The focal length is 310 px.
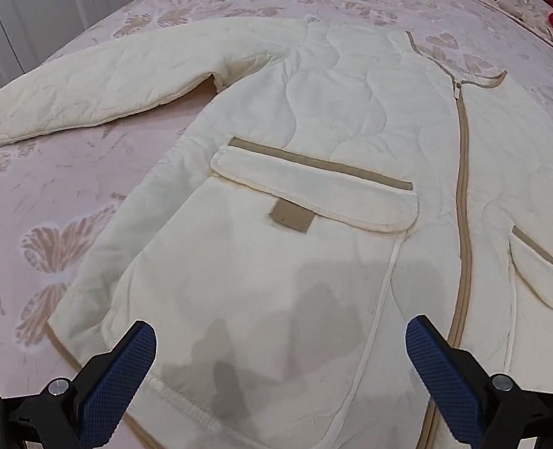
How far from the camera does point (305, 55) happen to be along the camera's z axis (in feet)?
1.035

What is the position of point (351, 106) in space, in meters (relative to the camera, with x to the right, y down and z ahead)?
(0.074, -0.116, 0.280)

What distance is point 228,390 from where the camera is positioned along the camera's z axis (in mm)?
149

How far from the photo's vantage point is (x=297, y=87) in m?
0.285

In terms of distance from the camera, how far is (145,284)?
0.577ft

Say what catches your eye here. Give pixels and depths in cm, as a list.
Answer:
- bed cover (28,205): 22.6 cm
- cream quilted jacket (328,166): 23.8 cm

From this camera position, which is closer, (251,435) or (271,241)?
(251,435)

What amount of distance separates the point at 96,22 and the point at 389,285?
1385 millimetres

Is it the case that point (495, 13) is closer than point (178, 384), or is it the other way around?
point (178, 384)

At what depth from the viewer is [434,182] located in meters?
0.242

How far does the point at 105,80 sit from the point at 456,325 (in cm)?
42.7

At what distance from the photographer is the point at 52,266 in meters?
0.200

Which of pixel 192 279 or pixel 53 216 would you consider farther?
pixel 53 216

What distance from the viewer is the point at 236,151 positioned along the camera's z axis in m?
0.238

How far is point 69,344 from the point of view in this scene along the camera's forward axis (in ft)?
0.487

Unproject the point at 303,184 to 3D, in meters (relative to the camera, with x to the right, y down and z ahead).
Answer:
(0.020, -0.029, 0.224)

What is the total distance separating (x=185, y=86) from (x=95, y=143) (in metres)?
0.110
